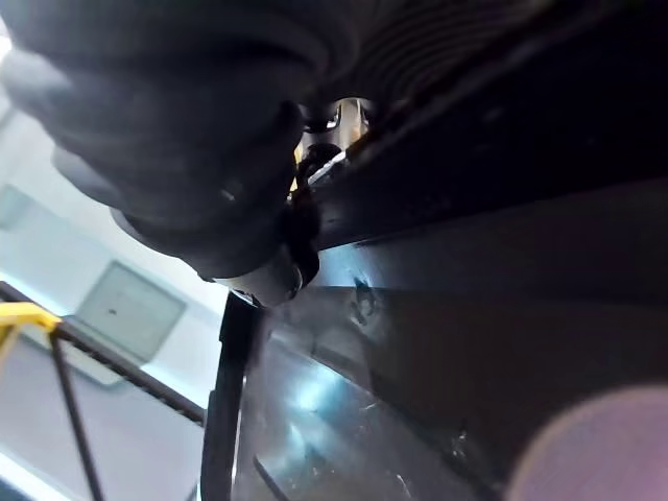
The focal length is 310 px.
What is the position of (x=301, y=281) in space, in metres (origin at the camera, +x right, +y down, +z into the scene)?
(-0.009, 0.007, 0.107)

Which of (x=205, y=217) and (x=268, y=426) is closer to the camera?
(x=205, y=217)

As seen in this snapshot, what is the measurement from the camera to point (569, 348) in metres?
0.05

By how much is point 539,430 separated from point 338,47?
7.8 cm

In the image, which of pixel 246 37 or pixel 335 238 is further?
pixel 335 238

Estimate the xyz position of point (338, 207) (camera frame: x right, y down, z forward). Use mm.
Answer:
(3, -15, 87)

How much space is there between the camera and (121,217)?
2.67 inches

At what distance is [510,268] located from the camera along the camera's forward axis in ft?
0.20

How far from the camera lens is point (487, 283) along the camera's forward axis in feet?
0.21

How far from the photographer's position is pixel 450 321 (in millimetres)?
74

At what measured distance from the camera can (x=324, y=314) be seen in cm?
12.5

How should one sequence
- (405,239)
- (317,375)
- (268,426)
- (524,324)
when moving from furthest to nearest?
(268,426) > (317,375) > (405,239) > (524,324)

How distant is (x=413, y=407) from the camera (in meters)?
0.09

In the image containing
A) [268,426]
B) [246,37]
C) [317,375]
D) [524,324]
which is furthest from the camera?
[268,426]

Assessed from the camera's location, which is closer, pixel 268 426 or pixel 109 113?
pixel 109 113

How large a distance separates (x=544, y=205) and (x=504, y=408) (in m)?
0.04

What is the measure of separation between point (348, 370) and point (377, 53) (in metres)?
0.09

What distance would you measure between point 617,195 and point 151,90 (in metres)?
0.06

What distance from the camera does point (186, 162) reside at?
4.9cm

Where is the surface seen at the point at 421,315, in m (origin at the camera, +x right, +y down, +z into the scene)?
(0.024, 0.014, 0.082)

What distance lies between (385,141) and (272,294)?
0.06m

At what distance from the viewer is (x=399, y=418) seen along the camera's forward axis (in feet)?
0.31

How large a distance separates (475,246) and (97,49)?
67 mm
